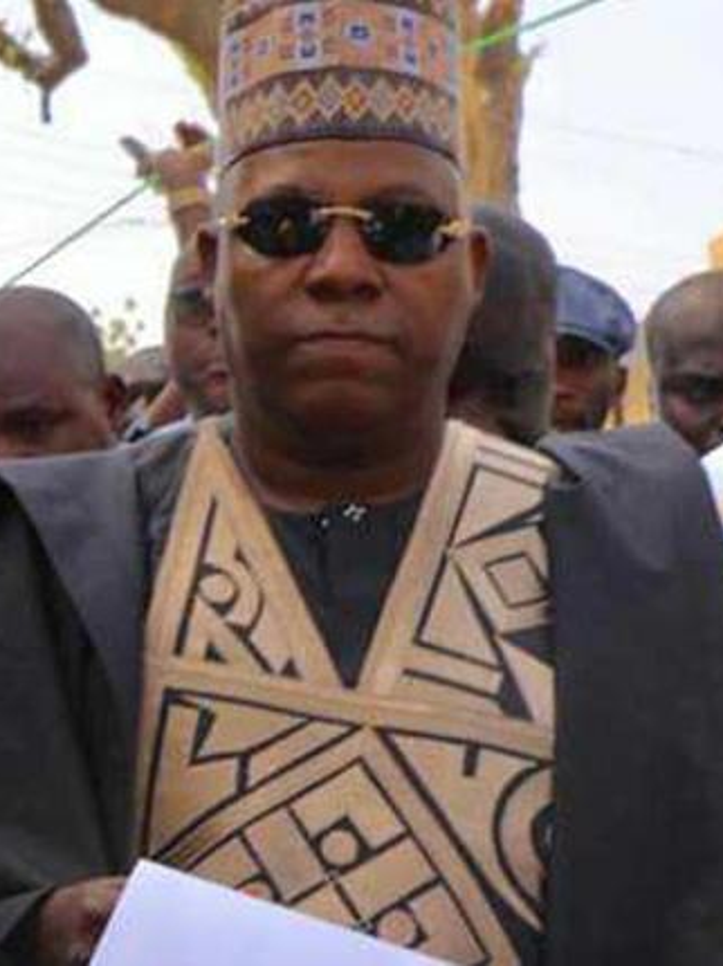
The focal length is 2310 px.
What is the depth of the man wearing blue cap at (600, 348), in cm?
486.3
